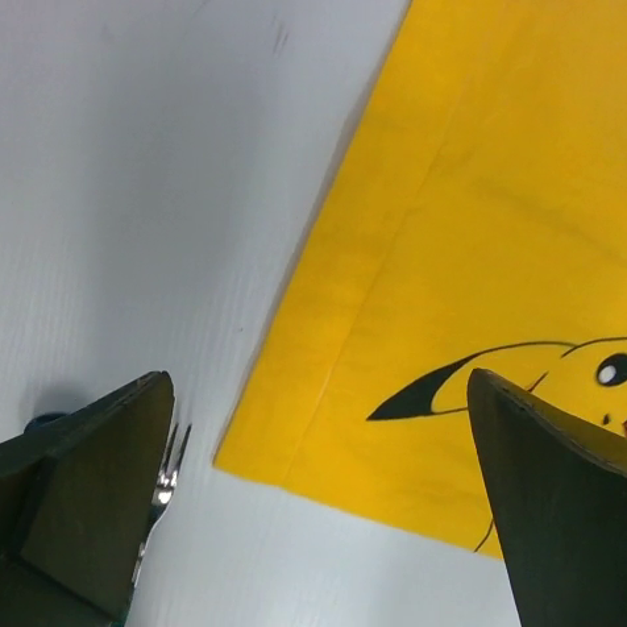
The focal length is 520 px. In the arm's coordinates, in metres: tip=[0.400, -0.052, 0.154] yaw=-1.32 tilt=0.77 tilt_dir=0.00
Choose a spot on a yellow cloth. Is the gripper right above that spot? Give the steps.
Yellow cloth: pixel (528, 194)
Going straight down, the gripper lands at: (264, 323)
Gap right in the picture ≈ 0.148 m
Gap up in the picture ≈ 0.069 m
Picture right, in the arm's axes = (cos(yaw), sin(yaw)) = (cos(-1.32), sin(-1.32)) = (0.248, -0.969)
Picture up, in the arm's axes = (-sin(yaw), cos(yaw)) = (0.969, 0.248)
Move = gap right · picture right + gap up · picture up = 0.148 · (0.248, -0.969) + 0.069 · (0.969, 0.248) = (0.104, -0.126) m
New position = tip + move = (0.400, -0.052) + (0.104, -0.126) = (0.504, -0.178) m
Length of the move = √(0.104² + (-0.126)²) = 0.163 m
Lined up (within 0.02 m)? 0.163 ≥ 0.02, so no
